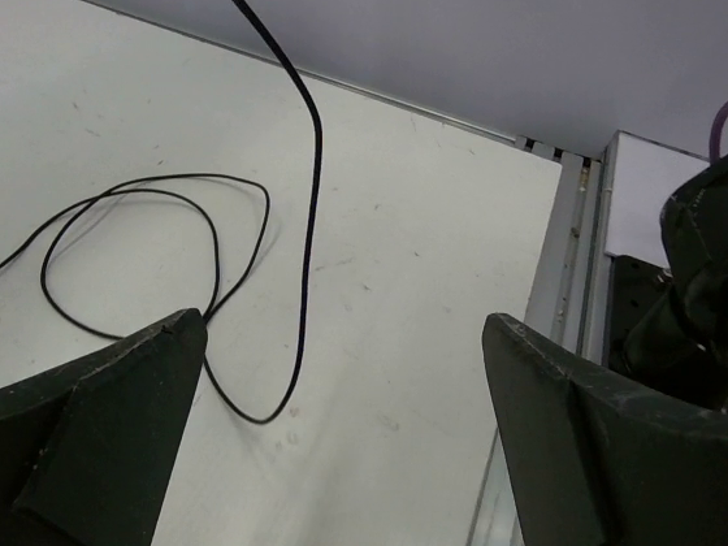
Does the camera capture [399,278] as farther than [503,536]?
Yes

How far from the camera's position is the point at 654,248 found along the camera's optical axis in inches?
16.09

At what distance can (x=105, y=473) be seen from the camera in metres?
0.096

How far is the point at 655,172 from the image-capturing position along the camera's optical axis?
48.2 centimetres

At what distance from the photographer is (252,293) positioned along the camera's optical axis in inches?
12.88

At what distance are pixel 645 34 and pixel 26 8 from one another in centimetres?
62.1

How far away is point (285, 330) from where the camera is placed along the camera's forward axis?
1.024ft

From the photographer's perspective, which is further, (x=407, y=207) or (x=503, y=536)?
(x=407, y=207)

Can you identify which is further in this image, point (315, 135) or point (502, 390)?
point (315, 135)

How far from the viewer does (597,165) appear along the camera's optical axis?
51.1 centimetres

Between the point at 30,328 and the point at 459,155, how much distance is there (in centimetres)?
35.5

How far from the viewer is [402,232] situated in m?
0.384

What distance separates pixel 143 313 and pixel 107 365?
0.727 ft

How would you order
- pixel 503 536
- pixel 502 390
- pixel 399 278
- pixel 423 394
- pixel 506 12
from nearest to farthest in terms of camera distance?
pixel 502 390, pixel 503 536, pixel 423 394, pixel 399 278, pixel 506 12

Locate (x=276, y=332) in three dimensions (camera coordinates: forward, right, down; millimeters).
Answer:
(311, -53, 36)

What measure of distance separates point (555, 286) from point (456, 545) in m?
0.209

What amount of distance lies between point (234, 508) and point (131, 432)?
0.519ft

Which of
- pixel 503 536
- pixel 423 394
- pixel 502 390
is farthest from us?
pixel 423 394

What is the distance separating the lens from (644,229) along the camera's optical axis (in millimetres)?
423

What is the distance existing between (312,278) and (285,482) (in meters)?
0.134

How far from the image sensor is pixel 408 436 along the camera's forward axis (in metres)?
0.279

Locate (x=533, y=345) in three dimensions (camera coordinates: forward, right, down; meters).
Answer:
(0.113, 0.037, 0.016)

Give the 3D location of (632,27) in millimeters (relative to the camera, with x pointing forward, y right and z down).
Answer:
(451, 240, -219)
